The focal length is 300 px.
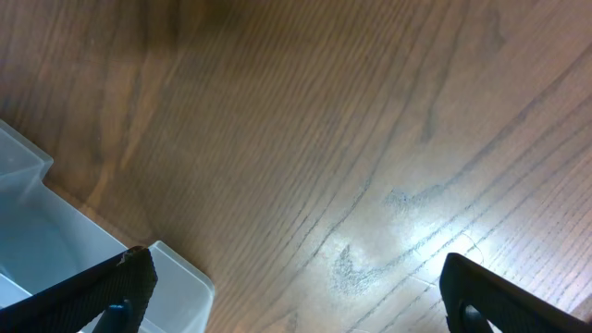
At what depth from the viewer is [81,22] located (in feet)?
0.685

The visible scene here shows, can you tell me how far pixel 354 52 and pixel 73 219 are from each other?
10.02 inches

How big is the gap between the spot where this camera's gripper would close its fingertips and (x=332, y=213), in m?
0.140

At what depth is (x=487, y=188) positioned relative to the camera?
22.0cm

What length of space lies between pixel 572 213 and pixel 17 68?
42.4 cm

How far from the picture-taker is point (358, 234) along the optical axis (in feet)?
0.768

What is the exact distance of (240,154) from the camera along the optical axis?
0.225 metres

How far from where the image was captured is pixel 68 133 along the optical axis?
228 millimetres

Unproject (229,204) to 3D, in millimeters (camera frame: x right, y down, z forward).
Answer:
(-49, 31, 234)

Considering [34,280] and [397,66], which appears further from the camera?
[34,280]

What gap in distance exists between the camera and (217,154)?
0.740 ft

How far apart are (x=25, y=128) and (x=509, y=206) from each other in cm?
37.3

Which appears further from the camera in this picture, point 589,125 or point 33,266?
point 33,266

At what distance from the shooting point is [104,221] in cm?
24.4

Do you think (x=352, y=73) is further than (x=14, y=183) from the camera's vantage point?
No

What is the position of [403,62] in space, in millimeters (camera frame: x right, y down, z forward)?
(75, -70, 203)

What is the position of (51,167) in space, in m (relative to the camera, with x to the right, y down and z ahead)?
(-0.192, 0.002, 0.235)

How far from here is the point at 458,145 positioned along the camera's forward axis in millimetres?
214

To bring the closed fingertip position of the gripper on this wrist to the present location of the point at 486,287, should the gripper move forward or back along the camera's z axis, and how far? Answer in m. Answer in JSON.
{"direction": "back", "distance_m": 0.022}

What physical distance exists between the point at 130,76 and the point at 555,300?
36.9 centimetres

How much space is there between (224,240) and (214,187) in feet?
0.147

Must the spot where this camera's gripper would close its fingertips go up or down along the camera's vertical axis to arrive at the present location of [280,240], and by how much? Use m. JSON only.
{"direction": "down", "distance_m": 0.025}

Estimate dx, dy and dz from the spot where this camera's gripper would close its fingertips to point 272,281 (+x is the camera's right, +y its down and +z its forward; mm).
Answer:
(-17, 62, 154)

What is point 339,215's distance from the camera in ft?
0.759

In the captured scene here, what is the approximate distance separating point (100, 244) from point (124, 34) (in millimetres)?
167
